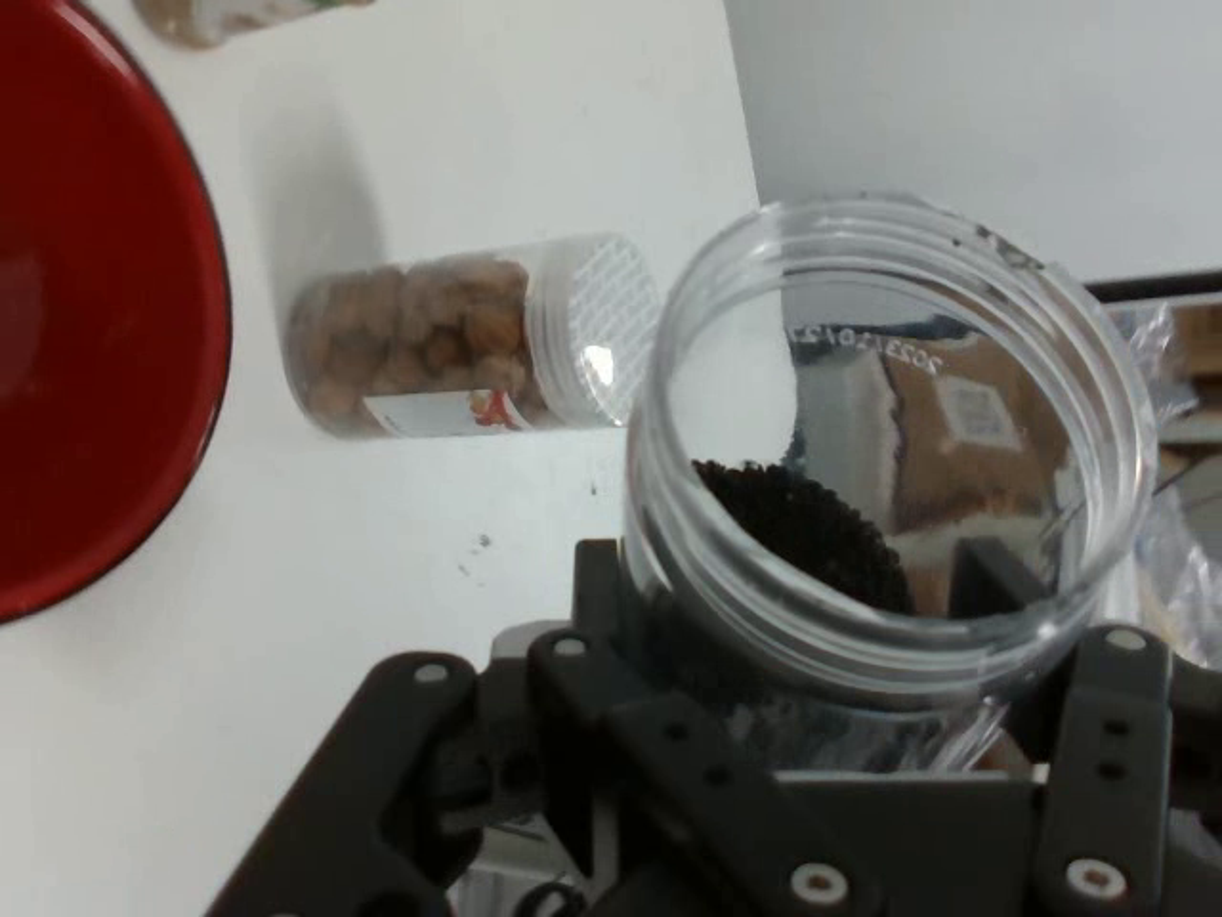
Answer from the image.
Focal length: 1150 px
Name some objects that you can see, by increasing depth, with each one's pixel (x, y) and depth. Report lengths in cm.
1. red bowl: [115, 325], 30.8 cm
2. jar of brown nuts: [558, 333], 35.6 cm

